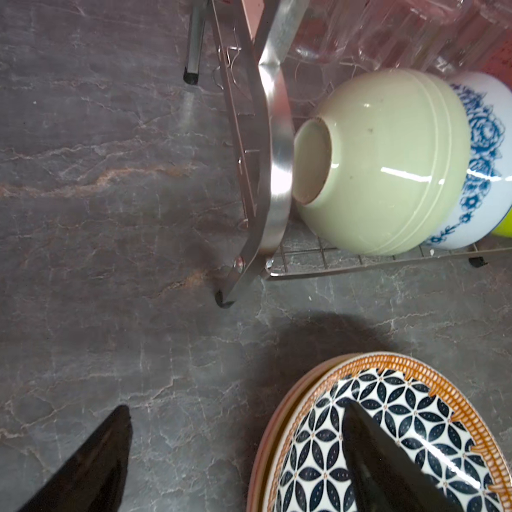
Aligning the TCP with the glazed cream-green ceramic bowl @ (383, 141) requires a shift to the right.
The distance separating the dish rack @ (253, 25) from the fingertips is 151 mm.
To be level with the glazed cream-green ceramic bowl @ (383, 141), the gripper must still advance 92 mm.
In the end effector's frame, the glazed cream-green ceramic bowl @ (383, 141)'s up/down displacement from the approach line is 70 mm up.
